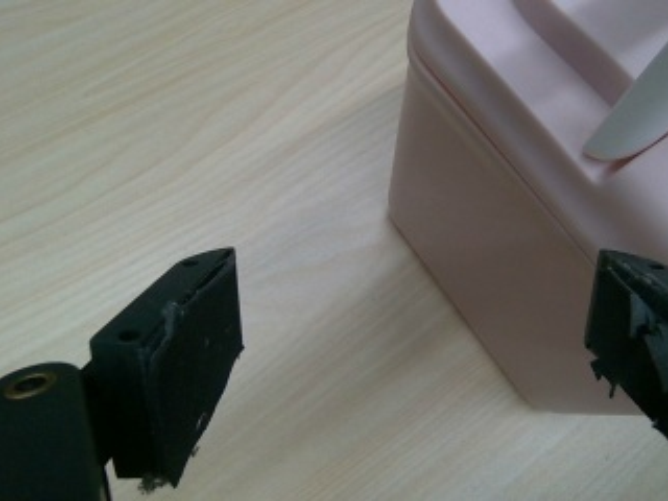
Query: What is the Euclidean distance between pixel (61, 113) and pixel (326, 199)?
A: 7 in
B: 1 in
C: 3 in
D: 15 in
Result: A
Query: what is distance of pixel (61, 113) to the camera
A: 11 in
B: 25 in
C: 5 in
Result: A
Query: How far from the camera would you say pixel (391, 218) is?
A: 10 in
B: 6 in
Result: A
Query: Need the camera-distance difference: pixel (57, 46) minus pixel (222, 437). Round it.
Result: 3 in
